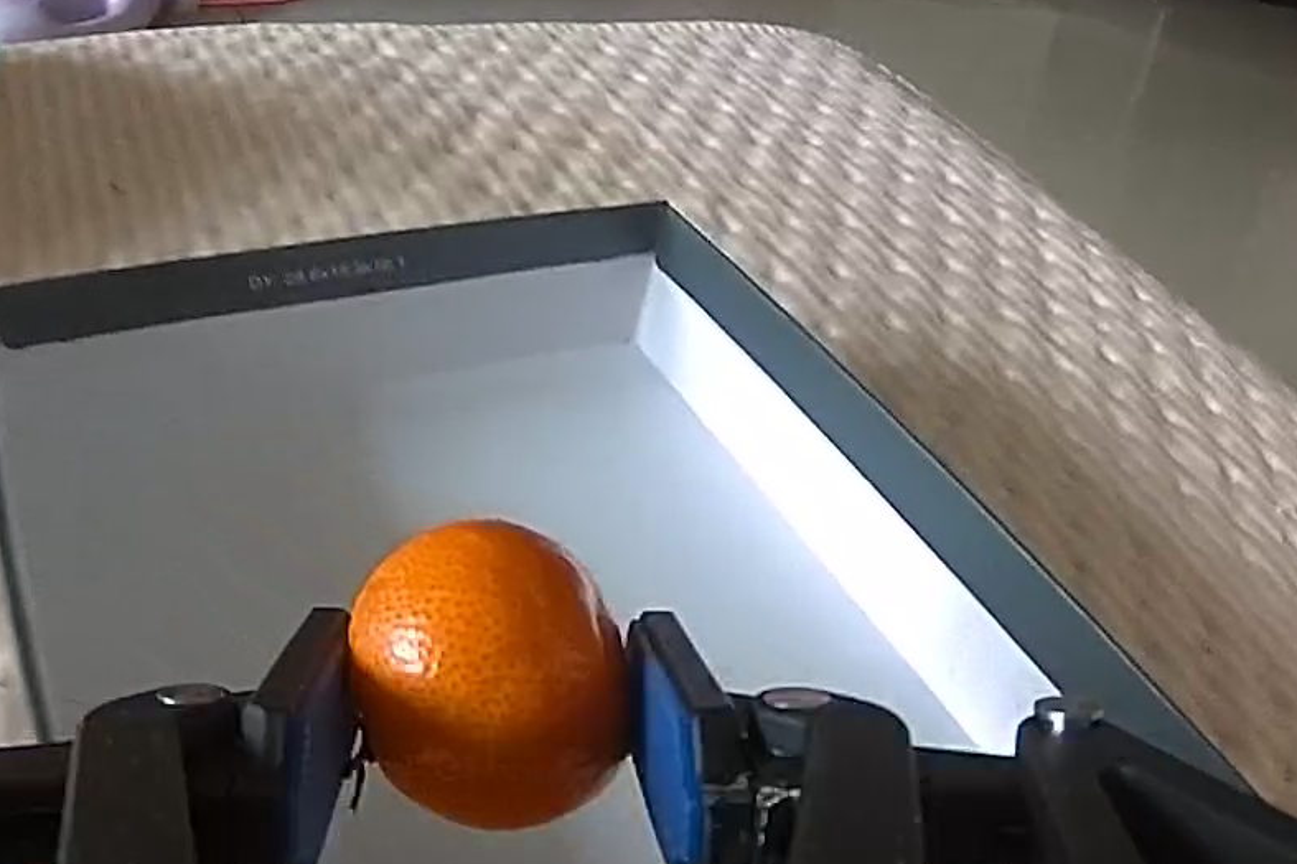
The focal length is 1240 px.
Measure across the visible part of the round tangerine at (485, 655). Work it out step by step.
Physical size ≈ 3.6 cm
Edges: (463, 519), (515, 830)
Apparent size = √((515 - 463)² + (830 - 519)²) = 315 px
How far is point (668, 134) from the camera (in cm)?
45.5
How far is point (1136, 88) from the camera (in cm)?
228.5
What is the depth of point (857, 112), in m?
0.502
